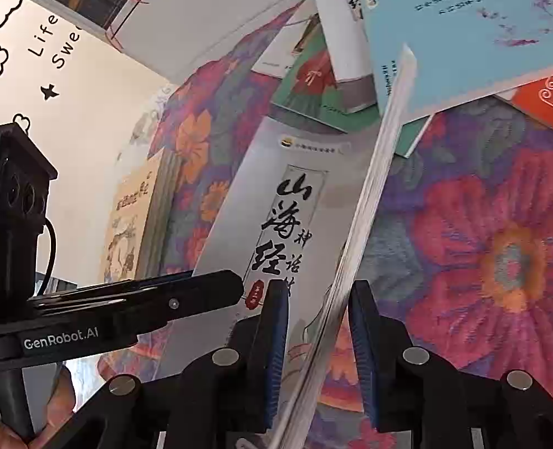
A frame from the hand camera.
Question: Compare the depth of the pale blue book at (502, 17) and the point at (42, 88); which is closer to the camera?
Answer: The pale blue book at (502, 17).

